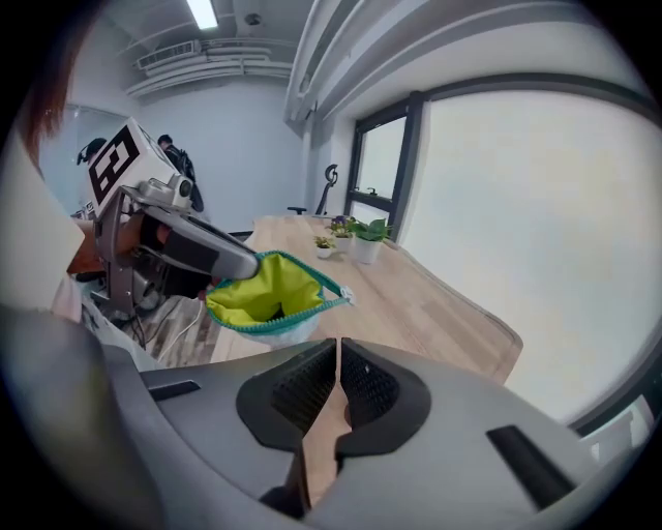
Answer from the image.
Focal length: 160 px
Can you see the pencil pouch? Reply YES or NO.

YES.

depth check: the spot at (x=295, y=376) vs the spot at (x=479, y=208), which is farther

The spot at (x=479, y=208).

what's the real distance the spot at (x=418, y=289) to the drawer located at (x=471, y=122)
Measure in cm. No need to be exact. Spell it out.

Not in this picture.

